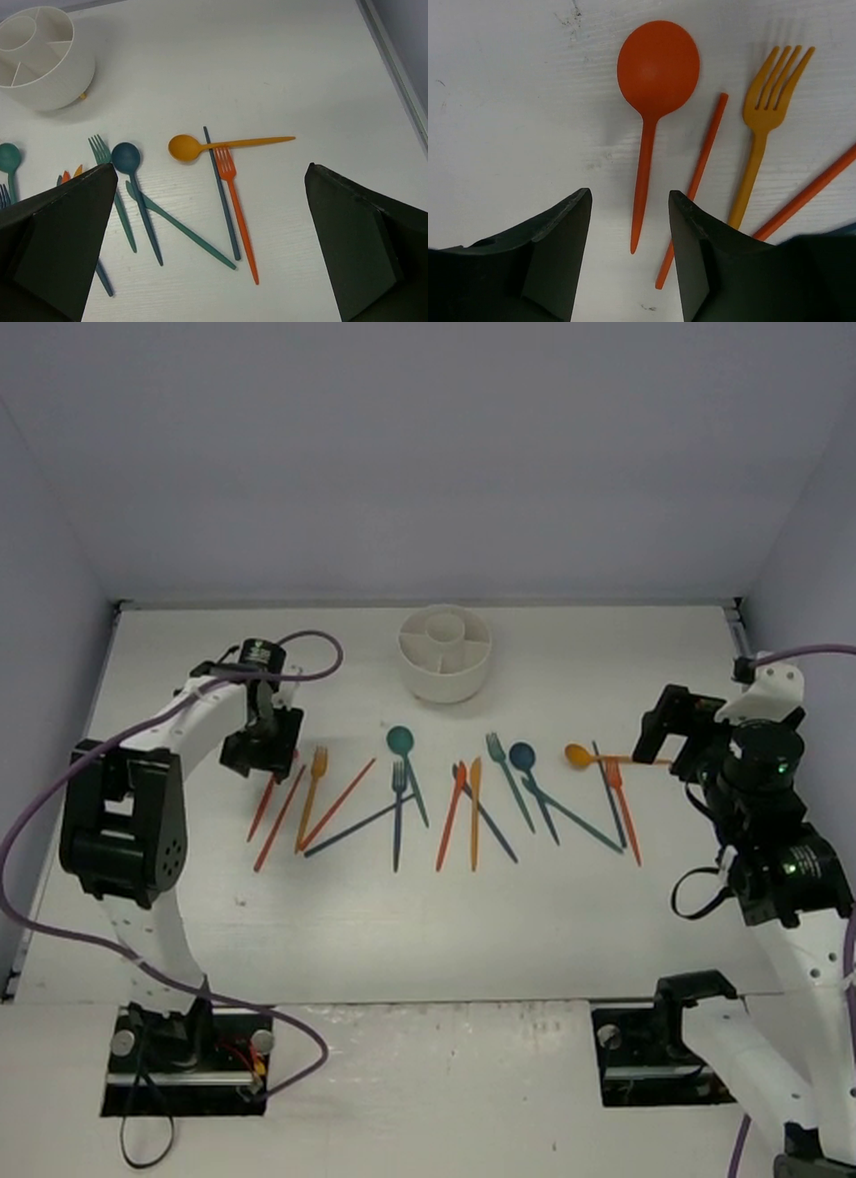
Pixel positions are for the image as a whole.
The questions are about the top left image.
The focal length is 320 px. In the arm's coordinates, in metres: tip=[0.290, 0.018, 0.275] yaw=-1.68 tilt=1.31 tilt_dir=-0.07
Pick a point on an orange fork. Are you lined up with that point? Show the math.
Orange fork: pixel (235, 200)
Going straight down, the gripper lands at: (240, 239)
Error right in the picture: about -0.005 m
Error up in the picture: about 0.047 m
Picture right, in the arm's axes = (cos(yaw), sin(yaw)) = (cos(-1.68), sin(-1.68)) = (-0.109, -0.994)
Picture up, in the arm's axes = (-sin(yaw), cos(yaw)) = (0.994, -0.109)
Move = error right * picture right + error up * picture up = -0.005 * (-0.109, -0.994) + 0.047 * (0.994, -0.109) = (0.047, 0.000) m
Goal = tip + move = (0.290, 0.018) + (0.047, 0.000) = (0.337, 0.018) m
Distance to move = sqrt(0.047^2 + 0.000^2) = 0.047 m
Lined up (within 0.02 m)? 0.047 >= 0.02, so no
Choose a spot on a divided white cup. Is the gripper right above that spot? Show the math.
Divided white cup: pixel (29, 87)
Going straight down, the gripper lands at: (240, 239)
Error right in the picture: about -0.276 m
Error up in the picture: about 0.189 m
Picture right, in the arm's axes = (cos(yaw), sin(yaw)) = (cos(-1.68), sin(-1.68)) = (-0.109, -0.994)
Picture up, in the arm's axes = (-sin(yaw), cos(yaw)) = (0.994, -0.109)
Move = error right * picture right + error up * picture up = -0.276 * (-0.109, -0.994) + 0.189 * (0.994, -0.109) = (0.218, 0.254) m
Goal = tip + move = (0.290, 0.018) + (0.218, 0.254) = (0.508, 0.272) m
Distance to move = sqrt(0.218^2 + 0.254^2) = 0.335 m
Lined up (within 0.02 m)? 0.335 >= 0.02, so no
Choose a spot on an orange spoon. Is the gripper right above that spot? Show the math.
Orange spoon: pixel (187, 147)
Going straight down, the gripper lands at: (240, 239)
Error right in the picture: about -0.070 m
Error up in the picture: about 0.121 m
Picture right, in the arm's axes = (cos(yaw), sin(yaw)) = (cos(-1.68), sin(-1.68)) = (-0.109, -0.994)
Picture up, in the arm's axes = (-sin(yaw), cos(yaw)) = (0.994, -0.109)
Move = error right * picture right + error up * picture up = -0.070 * (-0.109, -0.994) + 0.121 * (0.994, -0.109) = (0.128, 0.056) m
Goal = tip + move = (0.290, 0.018) + (0.128, 0.056) = (0.418, 0.074) m
Distance to move = sqrt(0.128^2 + 0.056^2) = 0.140 m
Lined up (within 0.02 m)? 0.140 >= 0.02, so no
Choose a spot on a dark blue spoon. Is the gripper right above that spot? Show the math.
Dark blue spoon: pixel (126, 157)
Going straight down, the gripper lands at: (240, 239)
Error right in the picture: about -0.158 m
Error up in the picture: about 0.110 m
Picture right, in the arm's axes = (cos(yaw), sin(yaw)) = (cos(-1.68), sin(-1.68)) = (-0.109, -0.994)
Picture up, in the arm's axes = (-sin(yaw), cos(yaw)) = (0.994, -0.109)
Move = error right * picture right + error up * picture up = -0.158 * (-0.109, -0.994) + 0.110 * (0.994, -0.109) = (0.127, 0.145) m
Goal = tip + move = (0.290, 0.018) + (0.127, 0.145) = (0.417, 0.163) m
Distance to move = sqrt(0.127^2 + 0.145^2) = 0.193 m
Lined up (within 0.02 m)? 0.193 >= 0.02, so no
